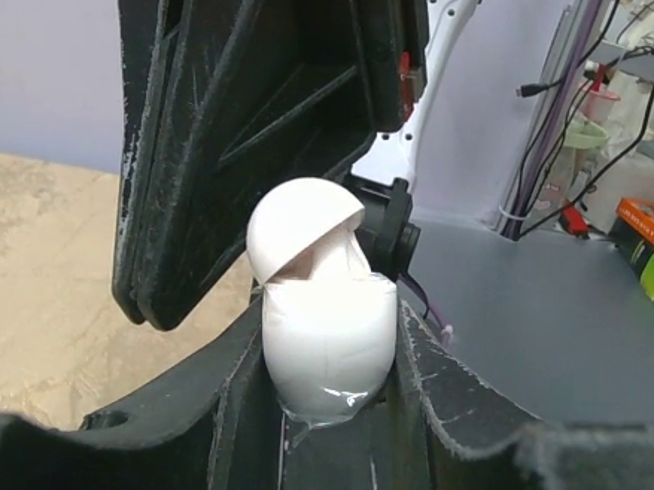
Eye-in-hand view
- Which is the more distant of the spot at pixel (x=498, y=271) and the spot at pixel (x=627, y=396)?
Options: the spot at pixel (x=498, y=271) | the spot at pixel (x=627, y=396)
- the spot at pixel (x=498, y=271)
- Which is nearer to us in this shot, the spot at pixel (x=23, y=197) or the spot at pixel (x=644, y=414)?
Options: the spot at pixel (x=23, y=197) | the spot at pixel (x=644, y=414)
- the spot at pixel (x=644, y=414)
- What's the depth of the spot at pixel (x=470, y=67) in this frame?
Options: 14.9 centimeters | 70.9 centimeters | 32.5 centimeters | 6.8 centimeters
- 70.9 centimeters
